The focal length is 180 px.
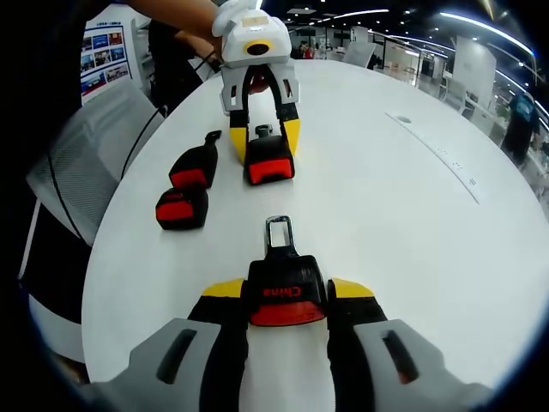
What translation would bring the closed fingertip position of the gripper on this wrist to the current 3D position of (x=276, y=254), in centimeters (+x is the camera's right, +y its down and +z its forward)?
(-0.7, -2.3, 0.4)

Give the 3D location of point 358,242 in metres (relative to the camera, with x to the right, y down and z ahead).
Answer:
(0.067, 0.035, 0.143)

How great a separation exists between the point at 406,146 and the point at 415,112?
29.0 cm

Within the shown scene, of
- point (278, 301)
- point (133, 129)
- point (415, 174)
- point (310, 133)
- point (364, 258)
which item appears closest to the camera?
point (278, 301)

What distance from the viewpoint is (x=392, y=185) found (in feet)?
0.61

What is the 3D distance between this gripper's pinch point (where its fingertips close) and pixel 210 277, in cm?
6.1

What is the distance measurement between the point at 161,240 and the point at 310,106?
1.265 ft

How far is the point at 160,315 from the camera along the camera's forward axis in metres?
0.10

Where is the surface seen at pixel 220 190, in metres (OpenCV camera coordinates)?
(-0.067, -0.012, 0.197)

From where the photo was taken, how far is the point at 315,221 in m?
0.16

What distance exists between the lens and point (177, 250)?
149 millimetres

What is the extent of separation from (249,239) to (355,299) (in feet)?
0.33

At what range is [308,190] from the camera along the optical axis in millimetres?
188

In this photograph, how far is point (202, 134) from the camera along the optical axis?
1.012ft

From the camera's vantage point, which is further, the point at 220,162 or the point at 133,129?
the point at 133,129

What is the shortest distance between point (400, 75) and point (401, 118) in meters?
5.75

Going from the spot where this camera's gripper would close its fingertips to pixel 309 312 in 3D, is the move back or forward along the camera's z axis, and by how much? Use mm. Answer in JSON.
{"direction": "back", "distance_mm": 34}

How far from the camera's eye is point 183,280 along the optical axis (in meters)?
0.13

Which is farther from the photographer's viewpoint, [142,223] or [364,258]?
[142,223]

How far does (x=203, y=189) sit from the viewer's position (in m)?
0.18

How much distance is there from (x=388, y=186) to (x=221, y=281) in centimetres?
19.8

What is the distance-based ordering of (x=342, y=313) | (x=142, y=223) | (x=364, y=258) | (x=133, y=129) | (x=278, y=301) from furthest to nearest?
(x=133, y=129)
(x=142, y=223)
(x=364, y=258)
(x=278, y=301)
(x=342, y=313)

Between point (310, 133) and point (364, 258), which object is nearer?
point (364, 258)

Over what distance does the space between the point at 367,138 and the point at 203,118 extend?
0.36m

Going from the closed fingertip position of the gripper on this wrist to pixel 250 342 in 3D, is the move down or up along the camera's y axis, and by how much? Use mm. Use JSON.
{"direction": "down", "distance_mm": 34}

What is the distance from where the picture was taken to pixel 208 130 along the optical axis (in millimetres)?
317

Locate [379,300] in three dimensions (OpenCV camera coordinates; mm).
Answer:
(75, 75, 107)
